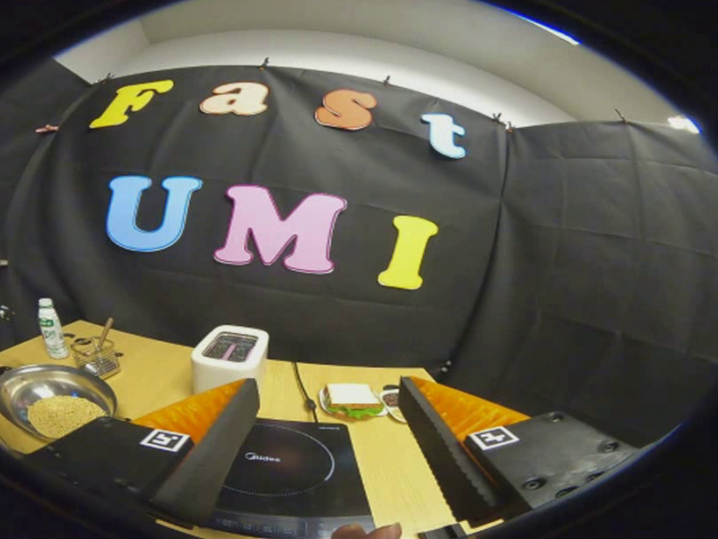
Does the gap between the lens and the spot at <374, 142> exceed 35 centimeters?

yep

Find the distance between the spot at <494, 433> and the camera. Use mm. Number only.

65

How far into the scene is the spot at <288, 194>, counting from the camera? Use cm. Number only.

70.6

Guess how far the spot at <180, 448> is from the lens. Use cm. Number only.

4.9

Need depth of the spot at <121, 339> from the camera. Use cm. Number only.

51.4

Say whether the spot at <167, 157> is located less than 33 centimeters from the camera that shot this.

nope

